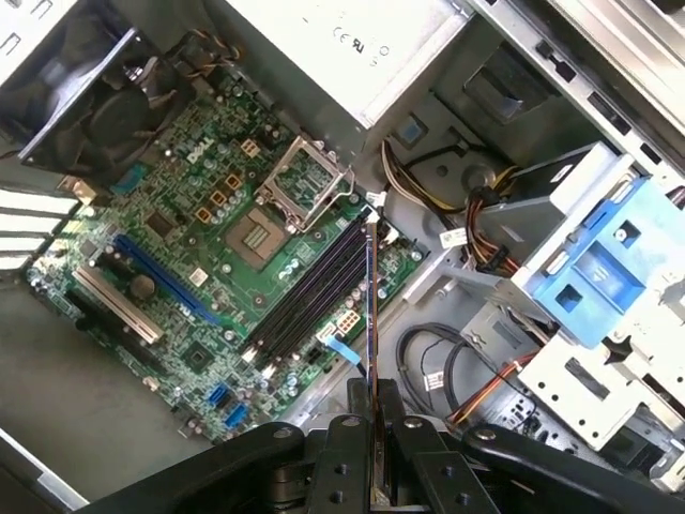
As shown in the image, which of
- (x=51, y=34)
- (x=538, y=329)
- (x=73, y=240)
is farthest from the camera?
(x=73, y=240)

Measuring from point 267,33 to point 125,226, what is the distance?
221 millimetres

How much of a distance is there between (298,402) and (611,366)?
0.809 feet

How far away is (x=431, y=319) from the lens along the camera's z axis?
0.378 meters

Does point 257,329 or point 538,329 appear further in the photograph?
point 257,329

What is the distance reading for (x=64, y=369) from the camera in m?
0.311

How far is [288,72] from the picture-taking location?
23.9 cm

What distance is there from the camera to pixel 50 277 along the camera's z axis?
0.353 metres

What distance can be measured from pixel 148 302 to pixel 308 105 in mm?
215

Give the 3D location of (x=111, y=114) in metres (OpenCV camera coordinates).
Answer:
(-0.135, -0.086, 0.244)

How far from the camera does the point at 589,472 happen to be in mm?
90

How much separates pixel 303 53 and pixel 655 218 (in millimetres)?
195

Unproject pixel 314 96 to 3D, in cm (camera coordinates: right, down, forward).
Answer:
(-1.7, -9.4, 24.1)

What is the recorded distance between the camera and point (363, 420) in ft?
0.392

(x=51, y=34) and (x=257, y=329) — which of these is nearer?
(x=51, y=34)

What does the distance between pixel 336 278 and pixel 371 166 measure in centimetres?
10.2

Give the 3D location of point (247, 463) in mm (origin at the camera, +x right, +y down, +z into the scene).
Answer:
(-22, 46, 95)

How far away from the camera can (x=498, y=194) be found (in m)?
0.302

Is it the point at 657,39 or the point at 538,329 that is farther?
the point at 538,329

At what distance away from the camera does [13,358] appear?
0.934 ft

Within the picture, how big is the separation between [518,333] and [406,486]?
0.255 meters

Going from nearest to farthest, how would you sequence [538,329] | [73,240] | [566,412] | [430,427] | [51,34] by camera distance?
[430,427]
[51,34]
[566,412]
[538,329]
[73,240]

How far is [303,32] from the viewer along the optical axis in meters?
0.212
